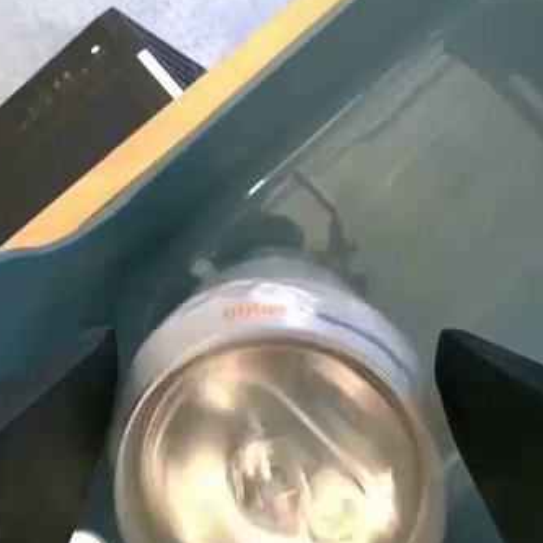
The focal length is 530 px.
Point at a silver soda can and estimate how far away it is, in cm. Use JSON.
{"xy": [276, 450], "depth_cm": 9.7}
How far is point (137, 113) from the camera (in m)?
0.57
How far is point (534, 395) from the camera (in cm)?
7.5
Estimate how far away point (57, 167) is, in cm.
58.1
